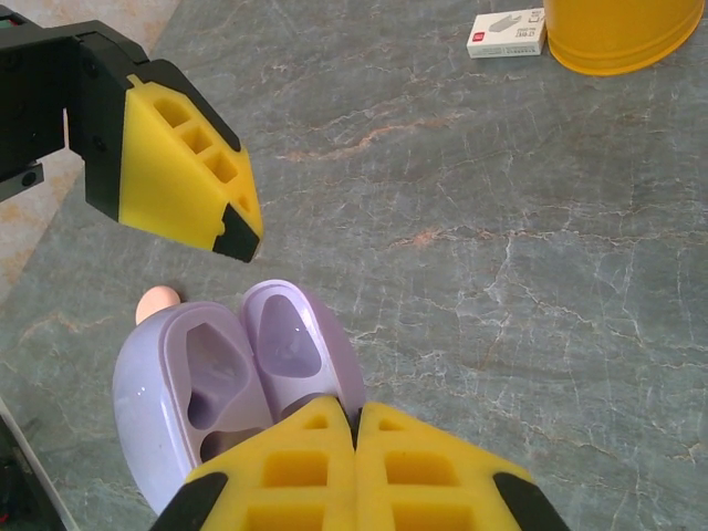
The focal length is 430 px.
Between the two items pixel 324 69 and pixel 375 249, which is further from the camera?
pixel 324 69

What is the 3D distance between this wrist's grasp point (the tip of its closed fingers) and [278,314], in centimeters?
3.0

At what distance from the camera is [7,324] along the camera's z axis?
56.6 cm

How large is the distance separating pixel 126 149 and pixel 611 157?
10.76 inches

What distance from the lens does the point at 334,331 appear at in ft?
0.300

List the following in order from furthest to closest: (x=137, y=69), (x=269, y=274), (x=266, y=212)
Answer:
(x=266, y=212) > (x=269, y=274) > (x=137, y=69)

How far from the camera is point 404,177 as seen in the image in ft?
1.128

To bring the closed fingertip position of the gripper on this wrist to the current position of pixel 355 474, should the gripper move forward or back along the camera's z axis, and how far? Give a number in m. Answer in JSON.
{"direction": "back", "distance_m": 0.030}

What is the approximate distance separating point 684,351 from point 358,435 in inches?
8.94

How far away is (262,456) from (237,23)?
594 mm

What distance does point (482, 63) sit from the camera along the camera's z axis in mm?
345

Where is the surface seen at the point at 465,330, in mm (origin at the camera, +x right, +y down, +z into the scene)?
(70, 45, 282)

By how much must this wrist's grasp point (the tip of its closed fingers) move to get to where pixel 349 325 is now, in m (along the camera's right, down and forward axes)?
(-0.007, 0.012, 0.230)

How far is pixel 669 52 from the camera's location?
0.276 meters

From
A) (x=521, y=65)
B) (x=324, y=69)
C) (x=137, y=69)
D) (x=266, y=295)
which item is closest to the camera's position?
(x=266, y=295)

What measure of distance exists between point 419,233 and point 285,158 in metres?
0.169

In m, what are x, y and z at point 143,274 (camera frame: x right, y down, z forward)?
(-0.231, 0.014, 0.462)

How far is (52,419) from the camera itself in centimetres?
45.5

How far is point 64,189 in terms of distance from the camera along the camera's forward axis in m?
0.674

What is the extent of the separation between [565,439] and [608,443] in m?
0.021

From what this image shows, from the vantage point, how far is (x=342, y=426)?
78 millimetres

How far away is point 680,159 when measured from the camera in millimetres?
254

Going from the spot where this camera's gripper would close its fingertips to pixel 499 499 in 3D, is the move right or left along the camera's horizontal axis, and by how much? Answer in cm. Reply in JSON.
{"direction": "right", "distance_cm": 1.8}

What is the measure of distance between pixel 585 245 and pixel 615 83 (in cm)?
11.7

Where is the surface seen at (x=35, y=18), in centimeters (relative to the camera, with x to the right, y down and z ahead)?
(-43.7, -33.0, 58.2)

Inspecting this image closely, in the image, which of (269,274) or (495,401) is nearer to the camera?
(495,401)
